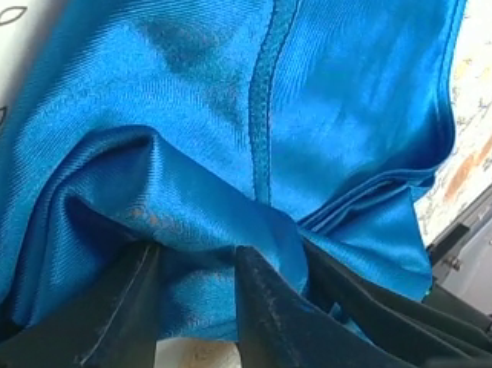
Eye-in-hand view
Question: For this frame, decide whether the end effector is aligned with the blue cloth at 233,86 to within 5 cm.
Answer: yes

Question: Along the gripper's pointing direction, how far is the fingertip plane from the blue cloth at 233,86? Tell me briefly.
Answer: Something like 3.5 cm.

